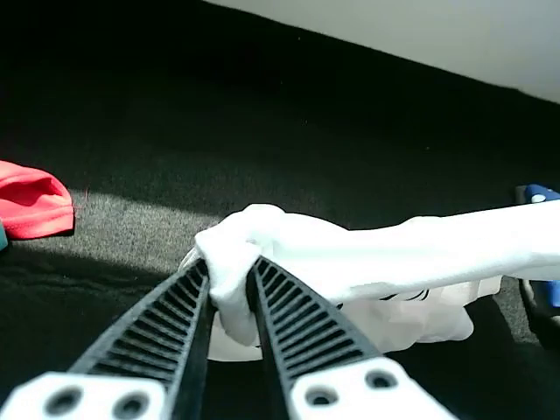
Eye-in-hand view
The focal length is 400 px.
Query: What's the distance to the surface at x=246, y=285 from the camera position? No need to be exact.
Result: About 0.13 m.
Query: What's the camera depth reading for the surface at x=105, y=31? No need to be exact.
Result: About 0.42 m.
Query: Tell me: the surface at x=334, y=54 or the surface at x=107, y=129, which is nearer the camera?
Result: The surface at x=107, y=129.
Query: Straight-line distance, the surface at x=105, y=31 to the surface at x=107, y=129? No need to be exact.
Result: About 0.13 m.
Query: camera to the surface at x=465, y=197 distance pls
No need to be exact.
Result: About 0.41 m.
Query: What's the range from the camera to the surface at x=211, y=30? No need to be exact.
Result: About 0.45 m.
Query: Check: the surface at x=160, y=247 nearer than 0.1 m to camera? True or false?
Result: False.
